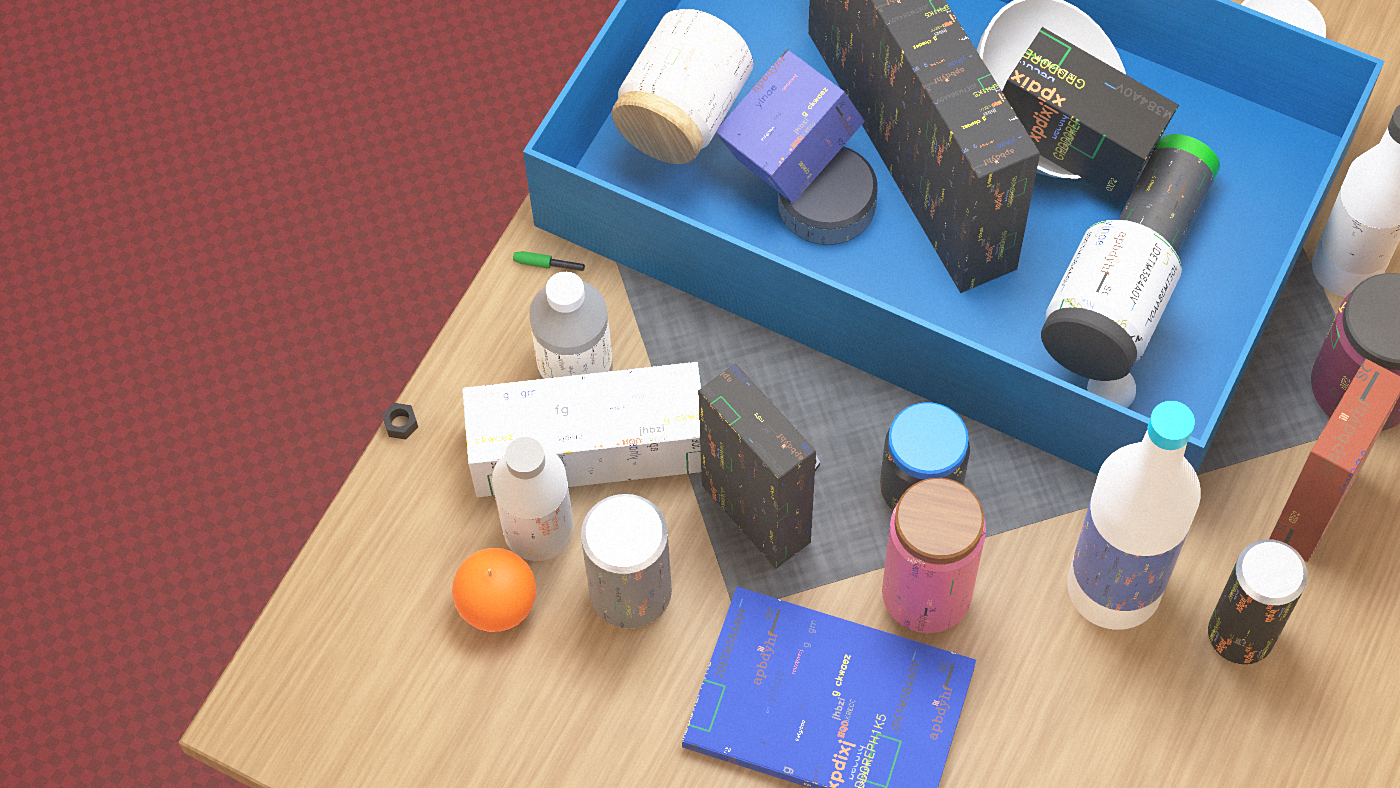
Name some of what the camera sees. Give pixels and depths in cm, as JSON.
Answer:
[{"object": "bottle", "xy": [1136, 524], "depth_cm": 178.1}, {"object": "jar", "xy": [682, 86], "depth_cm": 201.1}]

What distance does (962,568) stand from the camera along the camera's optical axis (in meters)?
1.839

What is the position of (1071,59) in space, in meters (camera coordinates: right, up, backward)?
(0.311, 0.280, -2.056)

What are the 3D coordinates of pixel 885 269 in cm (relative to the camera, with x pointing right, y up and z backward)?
(15.9, 10.6, -210.0)

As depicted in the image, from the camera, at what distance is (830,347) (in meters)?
2.051

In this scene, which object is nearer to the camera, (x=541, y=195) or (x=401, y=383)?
(x=541, y=195)

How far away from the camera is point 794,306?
202.0 cm

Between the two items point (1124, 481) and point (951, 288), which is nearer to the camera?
point (1124, 481)

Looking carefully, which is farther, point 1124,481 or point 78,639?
point 78,639

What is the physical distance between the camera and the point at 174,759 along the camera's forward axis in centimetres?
266.0

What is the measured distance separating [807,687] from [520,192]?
119.8 centimetres

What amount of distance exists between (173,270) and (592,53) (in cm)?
103.3

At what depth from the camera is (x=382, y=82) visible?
3.051 m

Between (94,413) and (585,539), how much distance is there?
1167 mm

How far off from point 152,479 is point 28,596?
19.0 centimetres

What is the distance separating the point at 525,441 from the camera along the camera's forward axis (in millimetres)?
1879

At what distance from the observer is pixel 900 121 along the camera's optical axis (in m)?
2.054

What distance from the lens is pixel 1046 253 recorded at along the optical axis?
210.4 cm
